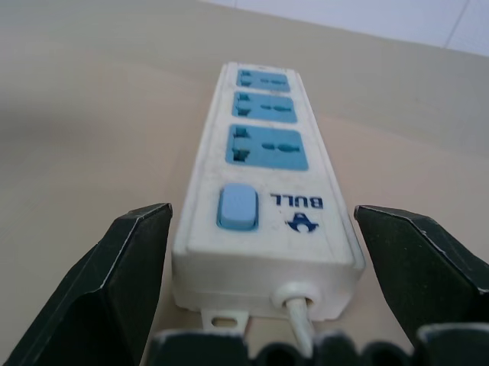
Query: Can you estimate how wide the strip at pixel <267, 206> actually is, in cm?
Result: Around 5.8 centimetres.
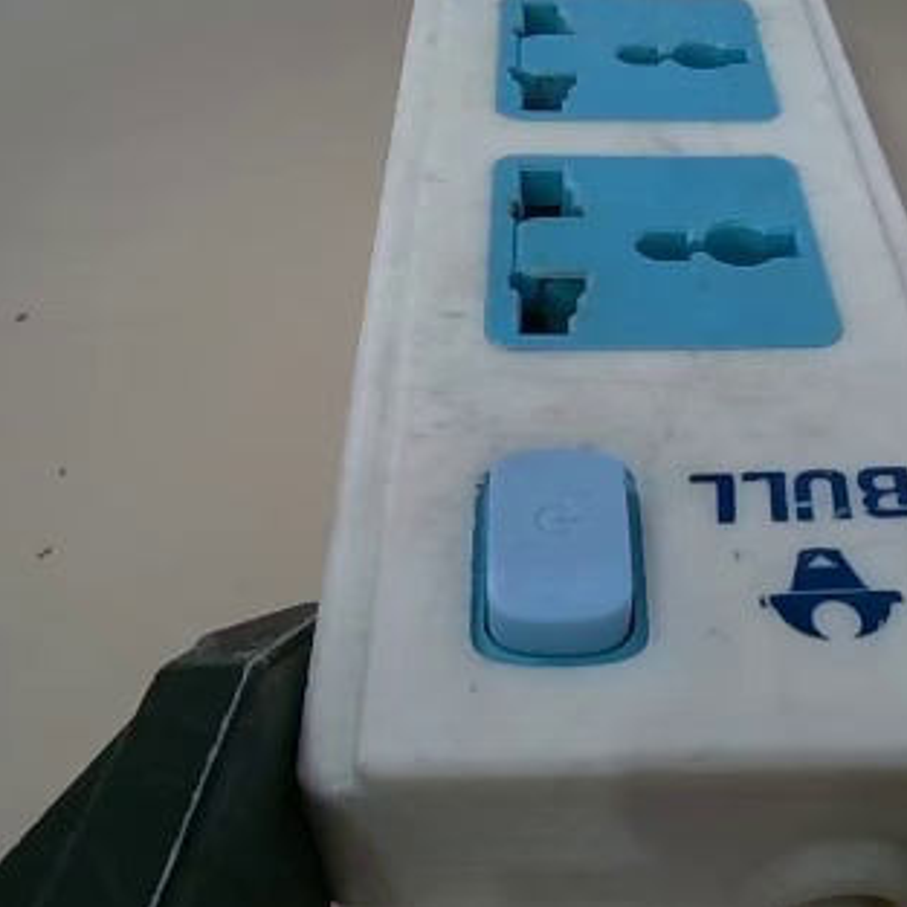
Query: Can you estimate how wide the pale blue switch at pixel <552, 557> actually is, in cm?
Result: Around 1.0 centimetres.
